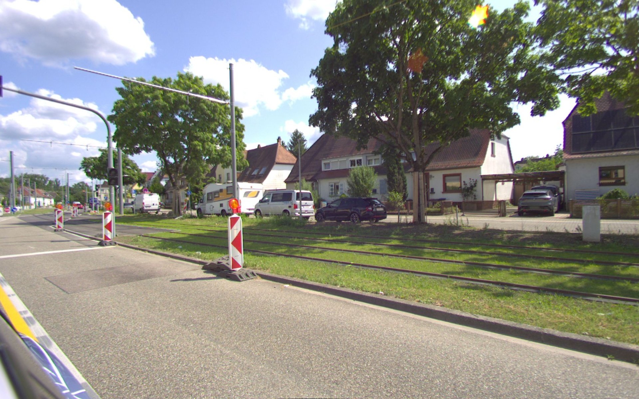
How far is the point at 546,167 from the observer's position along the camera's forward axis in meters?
60.0

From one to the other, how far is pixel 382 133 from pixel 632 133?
55.1 feet

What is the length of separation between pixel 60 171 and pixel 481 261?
226ft

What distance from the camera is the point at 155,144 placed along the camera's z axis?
1076 inches

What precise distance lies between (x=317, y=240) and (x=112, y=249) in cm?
726

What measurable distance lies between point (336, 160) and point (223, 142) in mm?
12189

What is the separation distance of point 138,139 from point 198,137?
5219 mm

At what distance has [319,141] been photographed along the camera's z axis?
43199mm

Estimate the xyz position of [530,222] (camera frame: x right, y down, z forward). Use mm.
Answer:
(11025, 1180, 16950)

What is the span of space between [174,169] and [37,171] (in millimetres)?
41860

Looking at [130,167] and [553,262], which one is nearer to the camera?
[553,262]

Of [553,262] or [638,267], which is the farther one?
[553,262]

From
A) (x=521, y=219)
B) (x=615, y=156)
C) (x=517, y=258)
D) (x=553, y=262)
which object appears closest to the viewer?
(x=553, y=262)

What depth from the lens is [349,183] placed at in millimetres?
29971

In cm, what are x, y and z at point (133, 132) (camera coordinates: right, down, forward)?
(-1517, -536, 2783)

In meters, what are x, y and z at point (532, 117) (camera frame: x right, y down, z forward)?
(9.97, -3.62, 15.24)

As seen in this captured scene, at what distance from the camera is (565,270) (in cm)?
661

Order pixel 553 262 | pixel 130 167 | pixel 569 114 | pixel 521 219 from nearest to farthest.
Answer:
1. pixel 553 262
2. pixel 521 219
3. pixel 569 114
4. pixel 130 167

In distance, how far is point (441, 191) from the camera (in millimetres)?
27926

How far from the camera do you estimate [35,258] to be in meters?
9.58

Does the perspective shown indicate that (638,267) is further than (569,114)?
No

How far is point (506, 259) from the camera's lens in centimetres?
793

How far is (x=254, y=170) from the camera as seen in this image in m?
50.7
